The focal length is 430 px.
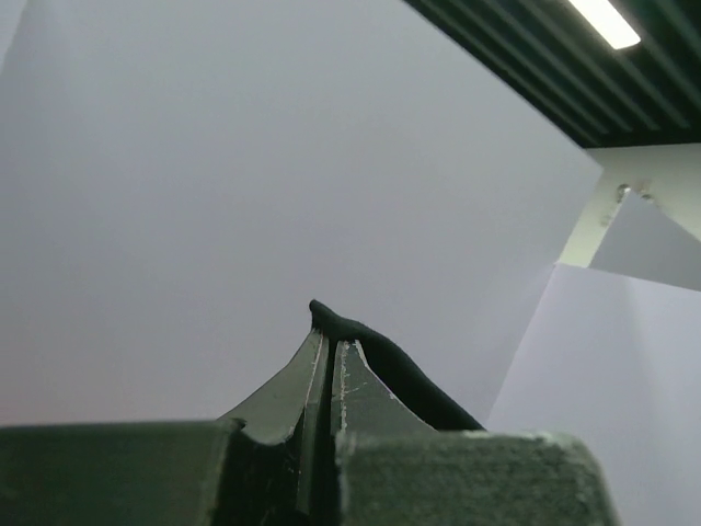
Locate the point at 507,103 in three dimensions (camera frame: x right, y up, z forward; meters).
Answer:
(0.294, 0.319, 0.831)

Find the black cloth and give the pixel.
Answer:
(378, 351)

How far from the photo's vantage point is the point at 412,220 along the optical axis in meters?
0.831

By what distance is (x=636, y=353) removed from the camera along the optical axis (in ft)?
2.760

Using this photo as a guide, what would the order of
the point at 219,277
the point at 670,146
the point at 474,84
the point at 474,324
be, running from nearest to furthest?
the point at 219,277 < the point at 474,84 < the point at 474,324 < the point at 670,146

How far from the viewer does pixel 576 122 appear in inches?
162.59

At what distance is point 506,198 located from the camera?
894 millimetres

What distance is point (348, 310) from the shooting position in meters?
0.837

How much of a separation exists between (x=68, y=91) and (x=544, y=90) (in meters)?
4.184

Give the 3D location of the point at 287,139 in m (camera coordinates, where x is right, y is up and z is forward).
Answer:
(-0.116, 0.210, 0.706)

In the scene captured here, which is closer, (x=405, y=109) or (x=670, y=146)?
(x=405, y=109)

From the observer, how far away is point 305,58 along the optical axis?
68.0cm

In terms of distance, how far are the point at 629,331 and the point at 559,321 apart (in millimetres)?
160

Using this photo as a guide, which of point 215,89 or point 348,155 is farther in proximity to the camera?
point 348,155

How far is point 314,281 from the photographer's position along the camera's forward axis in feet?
2.610

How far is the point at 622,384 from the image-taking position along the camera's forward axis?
850 mm

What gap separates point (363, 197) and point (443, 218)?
7.01 inches

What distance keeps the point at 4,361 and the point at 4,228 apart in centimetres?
20.9
